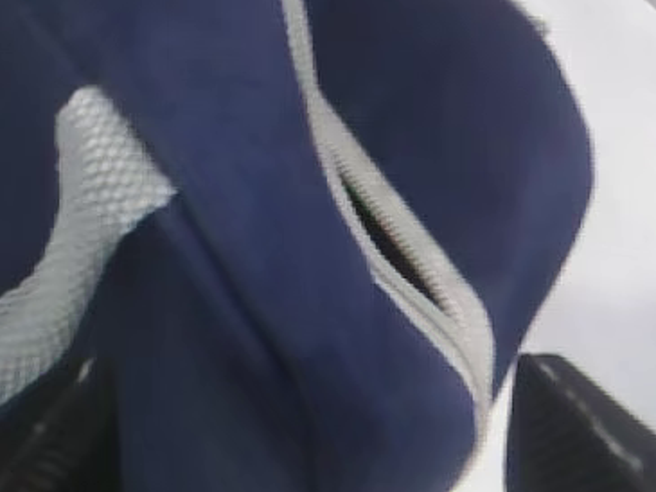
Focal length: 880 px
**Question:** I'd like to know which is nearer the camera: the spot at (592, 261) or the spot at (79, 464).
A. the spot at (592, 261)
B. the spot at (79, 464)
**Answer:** B.

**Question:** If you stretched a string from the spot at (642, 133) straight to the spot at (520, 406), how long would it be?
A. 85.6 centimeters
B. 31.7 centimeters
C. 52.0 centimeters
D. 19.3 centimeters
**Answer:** C.

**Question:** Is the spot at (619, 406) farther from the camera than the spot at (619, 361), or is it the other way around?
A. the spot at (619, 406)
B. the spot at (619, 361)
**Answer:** B.

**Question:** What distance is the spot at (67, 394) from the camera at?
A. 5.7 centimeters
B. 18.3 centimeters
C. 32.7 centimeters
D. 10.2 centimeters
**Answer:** D.

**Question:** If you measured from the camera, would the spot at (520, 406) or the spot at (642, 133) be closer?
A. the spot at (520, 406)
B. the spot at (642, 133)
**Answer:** A.

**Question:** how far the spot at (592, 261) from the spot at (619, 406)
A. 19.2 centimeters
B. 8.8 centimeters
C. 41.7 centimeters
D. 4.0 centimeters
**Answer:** C.

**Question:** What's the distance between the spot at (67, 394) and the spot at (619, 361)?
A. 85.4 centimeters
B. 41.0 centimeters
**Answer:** B.

